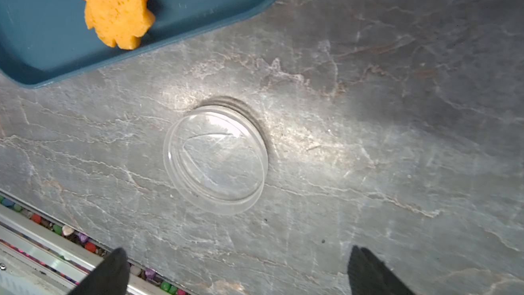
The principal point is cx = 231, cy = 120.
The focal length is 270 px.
> Express the lid's location in a fingertip-centered frame whose axes match the camera (x right, y up, z forward). Units: meters.
-0.014, 0.028, 0.074
